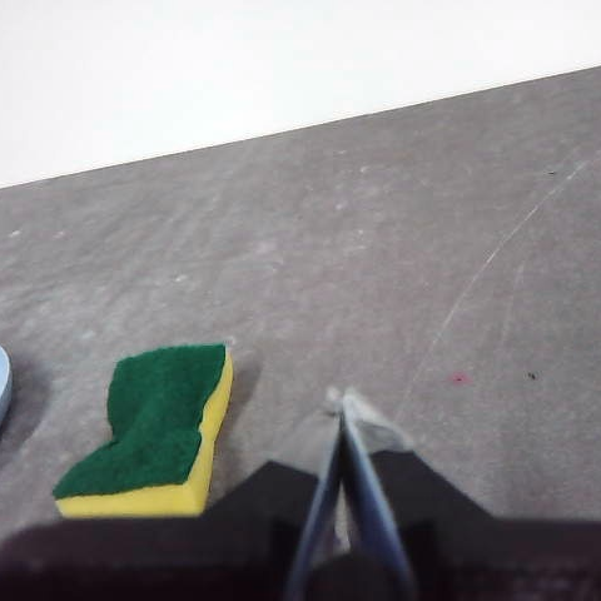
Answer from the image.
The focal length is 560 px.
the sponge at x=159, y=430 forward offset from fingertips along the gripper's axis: 0.121 m
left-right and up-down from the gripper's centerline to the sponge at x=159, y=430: 0.090 m to the left; 0.088 m down
